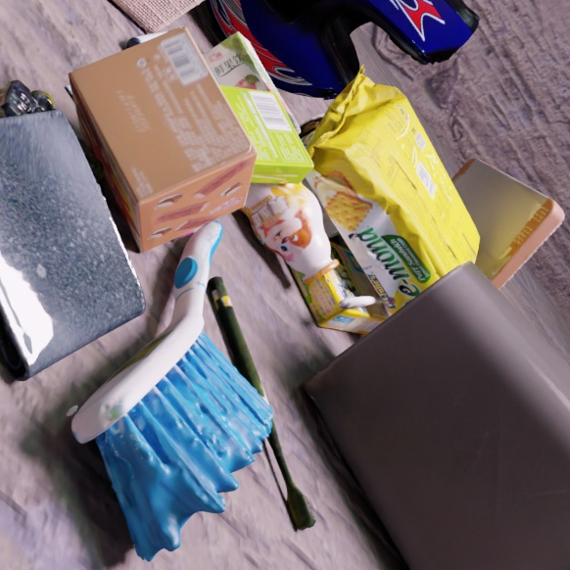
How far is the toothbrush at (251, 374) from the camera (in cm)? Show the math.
Edge pixels: (209, 279), (306, 528)
Real size across the view ≈ 17.9 cm
Size in the image = sqrt((306 - 209)^2 + (528 - 279)^2) = 267 px
Focal length ≈ 900 px
Distance from the camera = focal length * real size / size in the image = 900 * 17.9 / 267 = 60.3 cm
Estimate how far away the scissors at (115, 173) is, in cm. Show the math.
Edge pixels: (71, 72), (154, 247)
Real size across the view ≈ 13.3 cm
Size in the image = sqrt((154 - 71)^2 + (247 - 72)^2) = 194 px
Distance from the camera = focal length * real size / size in the image = 900 * 13.3 / 194 = 61.7 cm
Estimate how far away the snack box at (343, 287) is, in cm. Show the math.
Edge pixels: (332, 243), (378, 324)
Real size across the view ≈ 9.0 cm
Size in the image = sqrt((378 - 332)^2 + (324 - 243)^2) = 93 px
Distance from the camera = focal length * real size / size in the image = 900 * 9.0 / 93 = 87.1 cm
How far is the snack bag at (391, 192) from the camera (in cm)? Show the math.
Edge pixels: (332, 101), (441, 277)
Real size across the view ≈ 20.1 cm
Size in the image = sqrt((441 - 332)^2 + (277 - 101)^2) = 207 px
Distance from the camera = focal length * real size / size in the image = 900 * 20.1 / 207 = 87.4 cm
